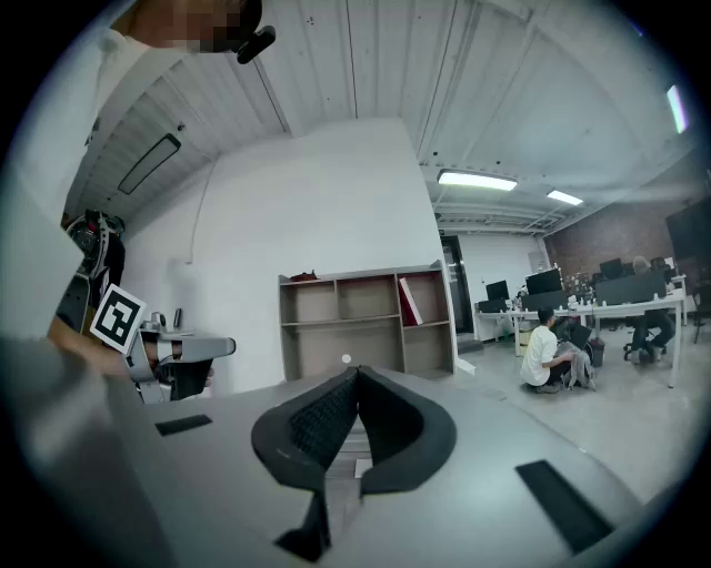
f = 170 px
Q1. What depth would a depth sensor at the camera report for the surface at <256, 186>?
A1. About 115.9cm

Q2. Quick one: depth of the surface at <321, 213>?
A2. About 107.4cm

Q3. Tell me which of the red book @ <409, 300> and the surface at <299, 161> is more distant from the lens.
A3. The surface at <299, 161>

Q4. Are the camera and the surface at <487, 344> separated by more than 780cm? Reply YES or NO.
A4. NO

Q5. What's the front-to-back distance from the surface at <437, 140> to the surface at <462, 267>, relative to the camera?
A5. About 223.3cm

